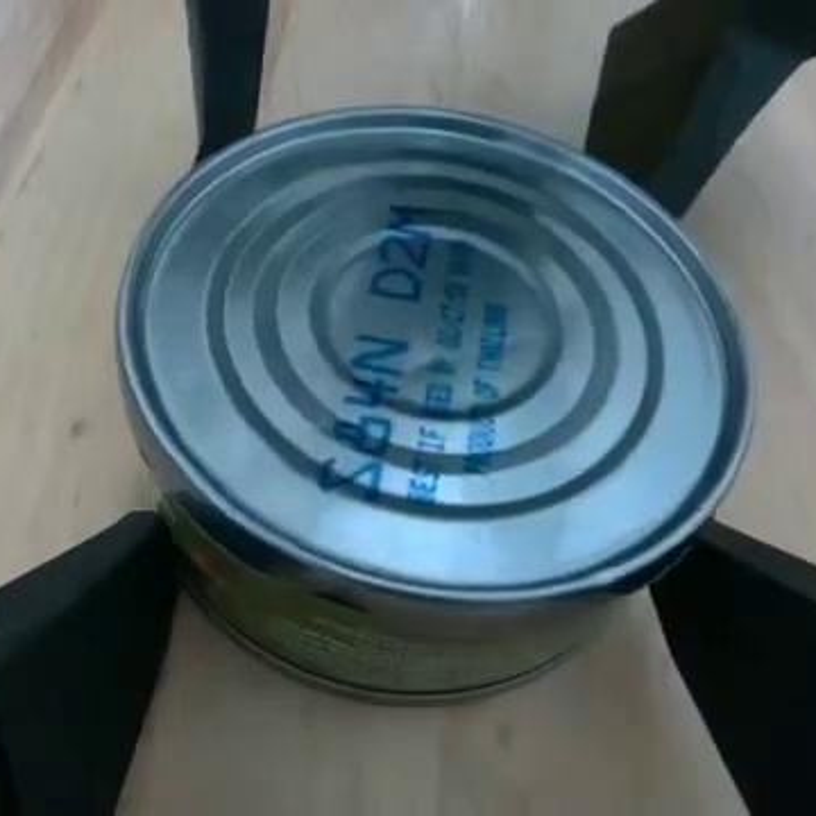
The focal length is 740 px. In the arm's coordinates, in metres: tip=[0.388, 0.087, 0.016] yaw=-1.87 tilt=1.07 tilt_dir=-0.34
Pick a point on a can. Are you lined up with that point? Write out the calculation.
Can: at (434, 361)
Spot straight below the gripper: (410, 535)
Gap right in the image ≈ -0.001 m
Gap up in the image ≈ 0.004 m
Image right, in the arm's axes = (cos(yaw), sin(yaw)) = (cos(-1.87), sin(-1.87)) = (-0.295, -0.956)
Image up, in the arm's axes = (-sin(yaw), cos(yaw)) = (0.956, -0.295)
Move = gap right * image right + gap up * image up = -0.001 * (-0.295, -0.956) + 0.004 * (0.956, -0.295) = (0.004, 0.000) m
Target = tip + move = (0.388, 0.087) + (0.004, 0.000) = (0.392, 0.087) m
Distance to move = sqrt(0.004^2 + 0.000^2) = 0.004 m
Lined up (within 0.02 m)? 0.004 < 0.02, so yes
